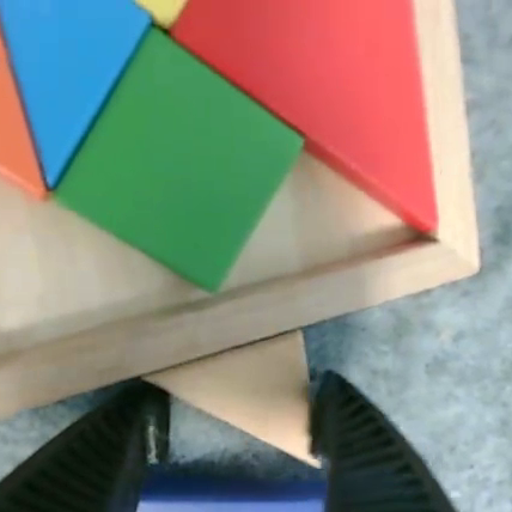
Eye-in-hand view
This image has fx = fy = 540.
Cropping slivers off the image's lower edge, which object is lost sooner, the green square or the tan triangle?
A: the green square B: the tan triangle
Answer: B
A scanner reads this picture one horizontal line at a time, beginning with the bottom line. Which of the tan triangle or the green square does it reach first?
A: the tan triangle B: the green square
Answer: A
